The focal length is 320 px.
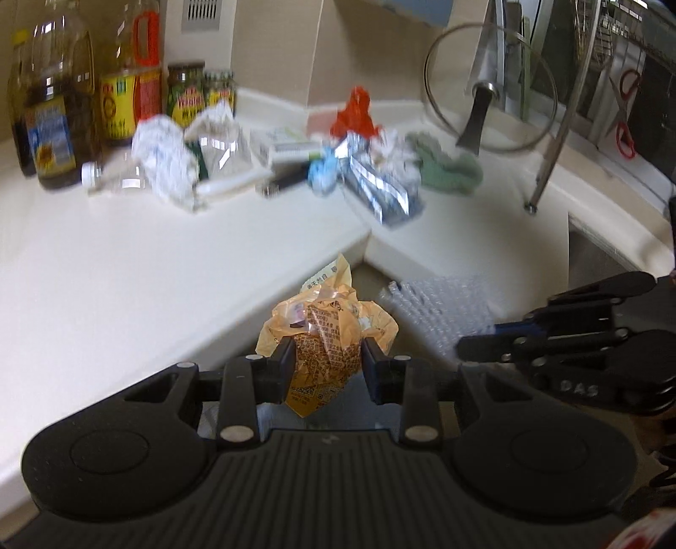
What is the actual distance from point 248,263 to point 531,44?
36.57 inches

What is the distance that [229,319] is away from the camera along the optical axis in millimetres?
211

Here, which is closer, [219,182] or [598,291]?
[598,291]

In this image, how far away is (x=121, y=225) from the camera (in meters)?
0.265

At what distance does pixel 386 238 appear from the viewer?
1.022 feet

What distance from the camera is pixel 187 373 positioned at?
0.282ft

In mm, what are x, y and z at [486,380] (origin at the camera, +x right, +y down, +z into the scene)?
(47, 33, 81)

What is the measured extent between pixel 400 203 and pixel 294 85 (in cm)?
27.2

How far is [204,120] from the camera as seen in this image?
406mm

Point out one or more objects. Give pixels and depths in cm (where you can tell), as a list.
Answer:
- green cloth (448, 169): 40.7 cm
- glass pot lid (486, 97)
- orange plastic bag (355, 114): 37.1 cm
- sink (600, 257)
- white counter (148, 262): 23.7 cm
- silver foil pouch (380, 186): 35.5 cm

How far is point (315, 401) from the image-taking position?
0.142 meters

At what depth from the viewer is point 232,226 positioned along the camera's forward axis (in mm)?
289

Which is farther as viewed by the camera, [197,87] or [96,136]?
[197,87]

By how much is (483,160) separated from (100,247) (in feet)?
2.322

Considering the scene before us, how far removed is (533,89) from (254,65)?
673 millimetres

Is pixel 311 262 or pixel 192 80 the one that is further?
pixel 192 80

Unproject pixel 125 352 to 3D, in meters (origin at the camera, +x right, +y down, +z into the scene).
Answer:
(-0.137, 0.056, 0.173)

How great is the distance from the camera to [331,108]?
1.553ft
